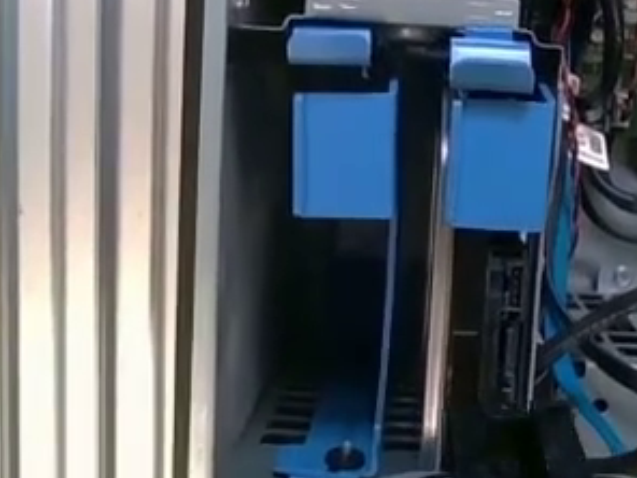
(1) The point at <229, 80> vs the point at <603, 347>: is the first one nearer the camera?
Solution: yes
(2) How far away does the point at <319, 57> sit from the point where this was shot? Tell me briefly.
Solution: Approximately 17.0 cm.
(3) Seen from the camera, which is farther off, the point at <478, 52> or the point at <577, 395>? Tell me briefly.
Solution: The farther one is the point at <577, 395>.
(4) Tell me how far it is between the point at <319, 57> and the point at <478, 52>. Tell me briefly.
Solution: Around 3.2 cm, point to point.
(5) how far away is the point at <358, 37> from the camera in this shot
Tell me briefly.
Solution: Depth: 16.9 cm.
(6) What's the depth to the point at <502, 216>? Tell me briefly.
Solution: It's 17.2 cm away.
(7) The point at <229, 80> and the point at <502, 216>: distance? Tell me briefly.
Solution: I get 6.1 cm.
